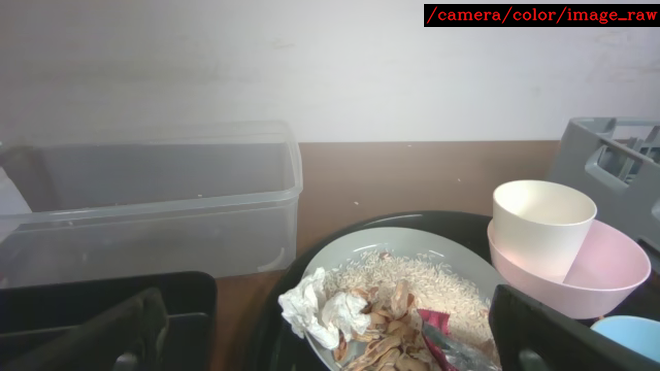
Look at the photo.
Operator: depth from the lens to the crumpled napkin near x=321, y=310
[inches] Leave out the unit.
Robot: 10.9
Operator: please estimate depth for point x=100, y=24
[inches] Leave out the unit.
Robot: 19.4
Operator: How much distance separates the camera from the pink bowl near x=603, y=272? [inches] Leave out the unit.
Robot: 11.6
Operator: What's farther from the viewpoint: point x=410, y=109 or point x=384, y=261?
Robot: point x=410, y=109
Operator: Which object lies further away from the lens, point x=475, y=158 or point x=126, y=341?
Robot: point x=475, y=158
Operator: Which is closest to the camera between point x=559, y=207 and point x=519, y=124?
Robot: point x=559, y=207
